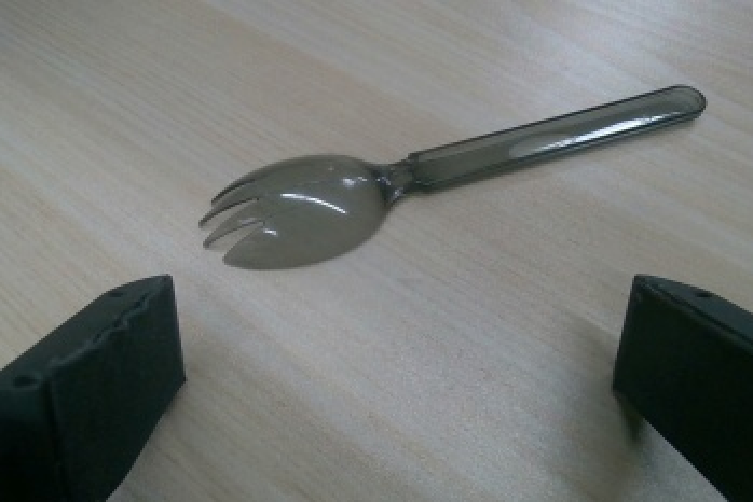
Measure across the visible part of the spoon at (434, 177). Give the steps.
Physical size ≈ 13.8 cm
Edge pixels: (213, 233), (703, 111)
Size in pixels = √((703 - 213)² + (233 - 111)²) = 505 px
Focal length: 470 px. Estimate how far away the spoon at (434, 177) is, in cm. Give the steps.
Depth = focal length × physical size / size in pixels = 470 × 13.8 / 505 = 12.8 cm
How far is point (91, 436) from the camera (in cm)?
6.1
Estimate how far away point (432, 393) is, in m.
0.099
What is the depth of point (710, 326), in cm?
6.5
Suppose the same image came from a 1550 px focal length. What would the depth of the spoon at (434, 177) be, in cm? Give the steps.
Depth = focal length × physical size / size in pixels = 1550 × 13.8 / 505 = 42.4 cm
